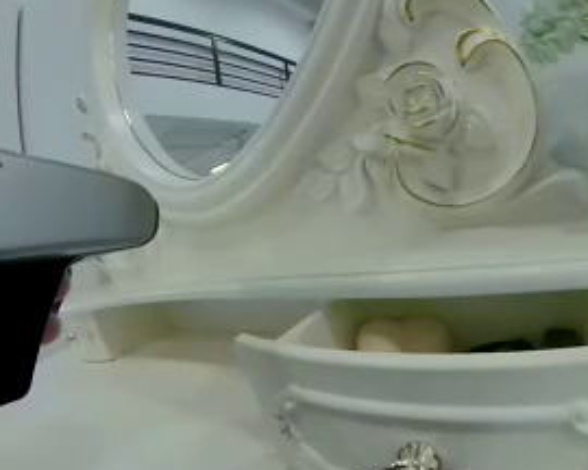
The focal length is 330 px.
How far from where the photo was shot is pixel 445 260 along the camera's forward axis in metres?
0.134

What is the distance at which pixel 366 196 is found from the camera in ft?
0.919

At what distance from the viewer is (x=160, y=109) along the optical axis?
14.019ft

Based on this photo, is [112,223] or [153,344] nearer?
[112,223]

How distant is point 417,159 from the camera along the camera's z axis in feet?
0.796

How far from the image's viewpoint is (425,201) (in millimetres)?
245

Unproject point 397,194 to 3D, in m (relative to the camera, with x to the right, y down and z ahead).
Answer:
(0.083, -0.035, 0.265)

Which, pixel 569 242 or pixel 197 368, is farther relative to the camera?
pixel 197 368

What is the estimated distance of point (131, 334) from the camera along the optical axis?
0.467m

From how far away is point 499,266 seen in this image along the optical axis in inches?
4.08

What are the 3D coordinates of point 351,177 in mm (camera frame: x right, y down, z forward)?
(48, -51, 288)

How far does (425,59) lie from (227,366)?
12.64 inches

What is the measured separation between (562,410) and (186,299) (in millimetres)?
258

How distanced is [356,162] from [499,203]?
4.93 inches

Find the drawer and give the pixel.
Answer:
(469, 384)

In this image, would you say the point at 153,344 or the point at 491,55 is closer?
the point at 491,55

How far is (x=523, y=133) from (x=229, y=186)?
27.8 cm

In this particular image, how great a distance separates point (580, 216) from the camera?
176 mm
